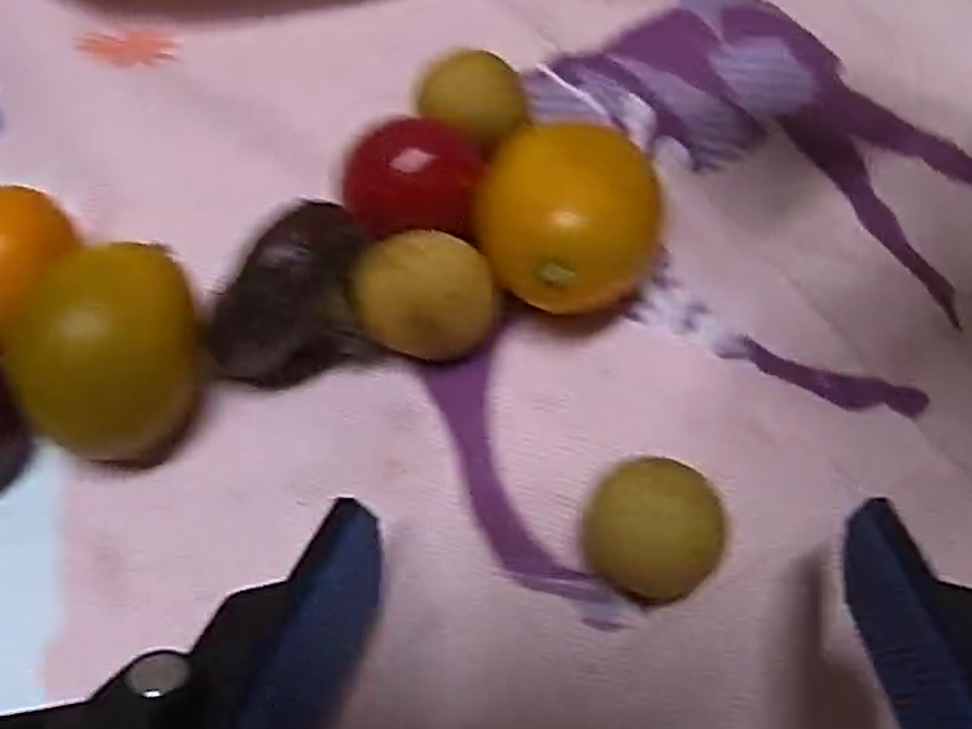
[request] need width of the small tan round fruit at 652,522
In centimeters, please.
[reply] 2.2 centimetres.
